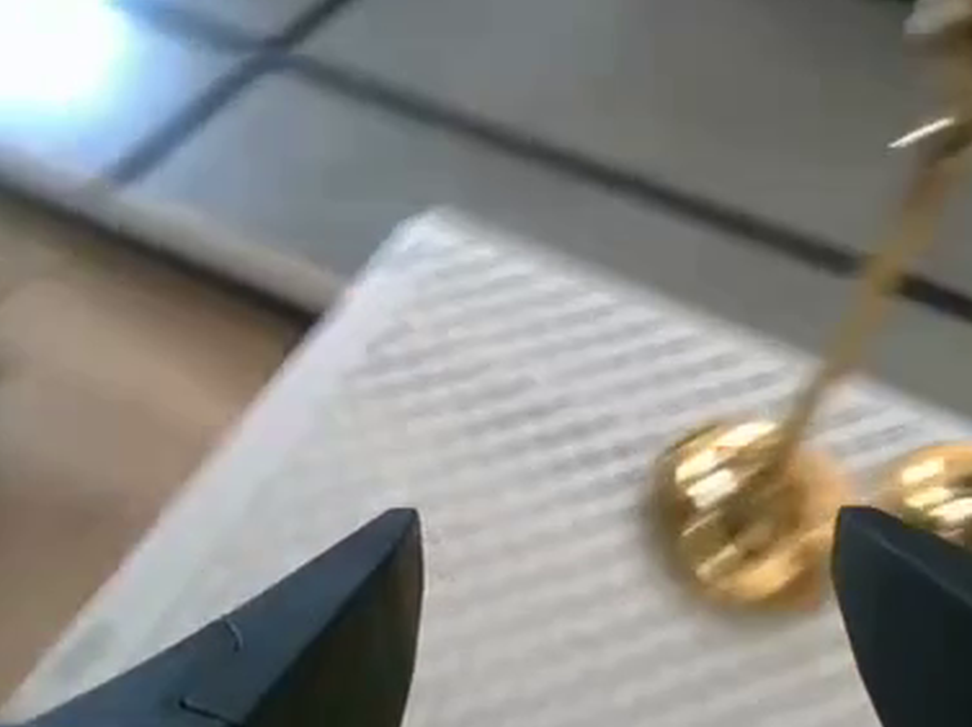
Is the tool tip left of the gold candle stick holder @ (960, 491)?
Yes

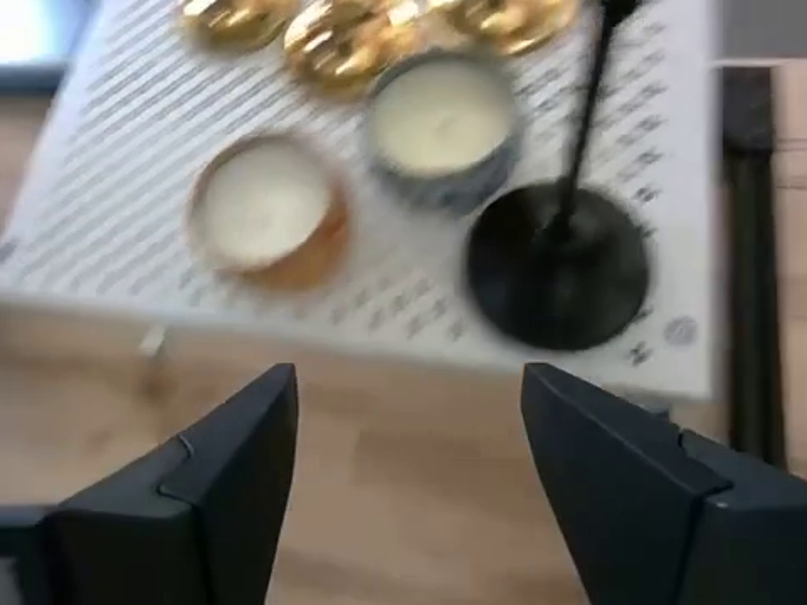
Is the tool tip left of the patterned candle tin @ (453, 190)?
Yes

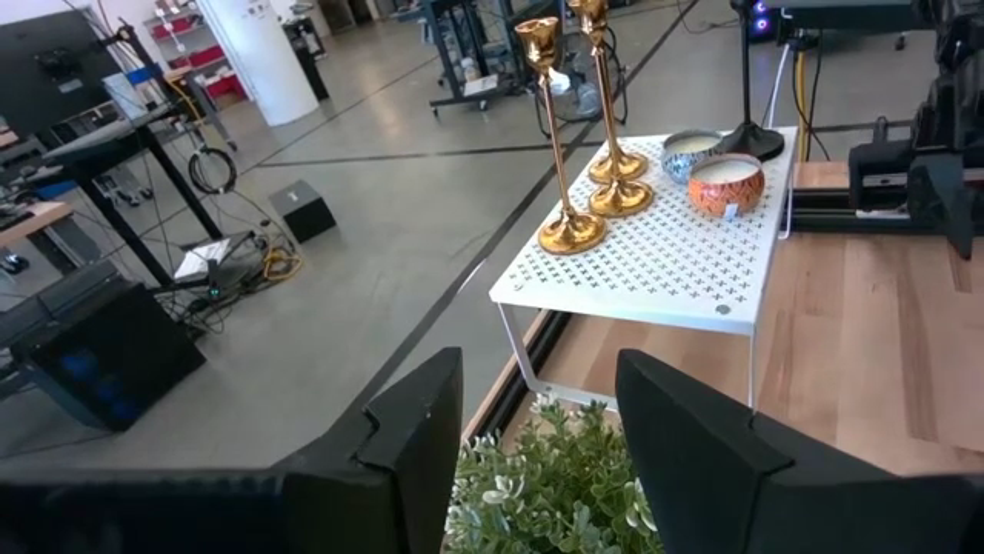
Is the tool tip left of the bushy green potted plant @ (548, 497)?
Yes

